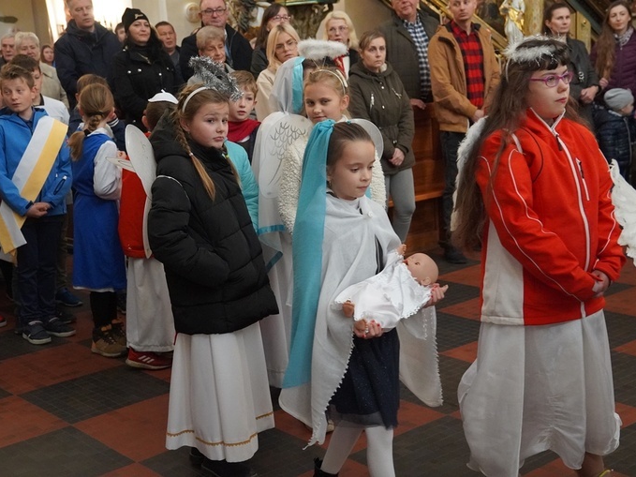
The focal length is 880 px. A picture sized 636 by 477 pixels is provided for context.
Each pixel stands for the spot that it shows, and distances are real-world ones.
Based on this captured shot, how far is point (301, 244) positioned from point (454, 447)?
4.34 feet

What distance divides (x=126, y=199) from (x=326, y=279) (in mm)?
2139

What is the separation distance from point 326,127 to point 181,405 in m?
1.34

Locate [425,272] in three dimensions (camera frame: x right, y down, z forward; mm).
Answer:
(386, 121, 3163)

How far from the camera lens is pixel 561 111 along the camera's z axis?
3.11 meters

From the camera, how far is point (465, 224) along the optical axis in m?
3.29

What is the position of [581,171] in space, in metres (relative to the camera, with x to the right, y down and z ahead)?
(0.92, -0.24, 3.09)

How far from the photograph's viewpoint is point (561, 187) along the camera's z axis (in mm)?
3043

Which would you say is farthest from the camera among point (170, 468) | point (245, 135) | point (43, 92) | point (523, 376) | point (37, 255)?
point (43, 92)

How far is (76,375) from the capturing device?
16.8 ft

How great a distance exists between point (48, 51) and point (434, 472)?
10.1 meters

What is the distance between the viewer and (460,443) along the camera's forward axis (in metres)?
3.95

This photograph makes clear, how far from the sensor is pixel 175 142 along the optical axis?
11.6 feet

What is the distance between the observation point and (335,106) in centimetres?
404

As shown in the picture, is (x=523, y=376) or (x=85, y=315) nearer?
(x=523, y=376)

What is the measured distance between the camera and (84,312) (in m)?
6.44

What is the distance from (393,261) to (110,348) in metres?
2.73

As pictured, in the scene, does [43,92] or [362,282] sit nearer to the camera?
[362,282]

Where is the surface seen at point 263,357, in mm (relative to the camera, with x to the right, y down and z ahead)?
(-235, 514, 3813)

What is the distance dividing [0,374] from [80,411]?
91 centimetres

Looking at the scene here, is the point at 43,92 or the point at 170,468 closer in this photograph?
the point at 170,468

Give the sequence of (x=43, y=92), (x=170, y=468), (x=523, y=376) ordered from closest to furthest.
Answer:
(x=523, y=376) → (x=170, y=468) → (x=43, y=92)

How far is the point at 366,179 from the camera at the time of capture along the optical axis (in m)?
3.22
